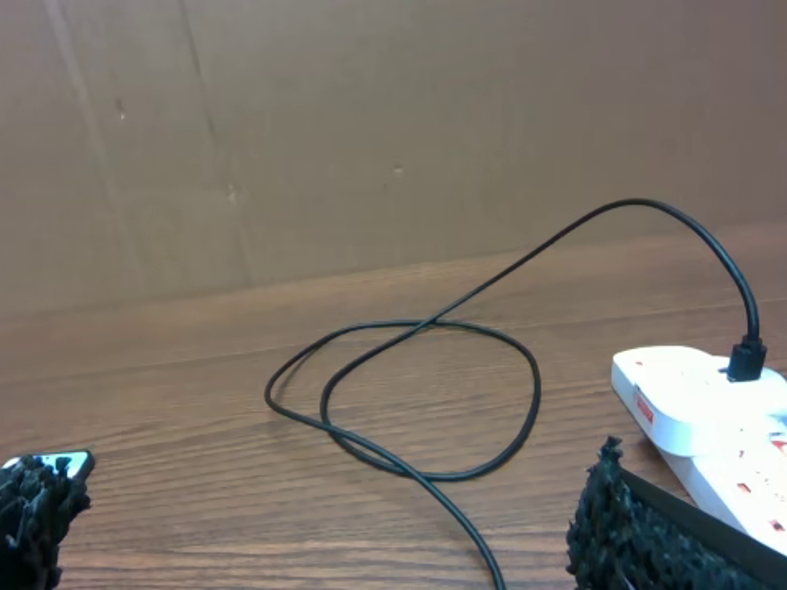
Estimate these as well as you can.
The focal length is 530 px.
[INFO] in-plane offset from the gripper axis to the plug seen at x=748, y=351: 216 mm right and 69 mm down
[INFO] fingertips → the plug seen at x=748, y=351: 280 mm
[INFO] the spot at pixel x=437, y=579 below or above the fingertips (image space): below
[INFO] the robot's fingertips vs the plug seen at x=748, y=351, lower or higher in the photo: lower
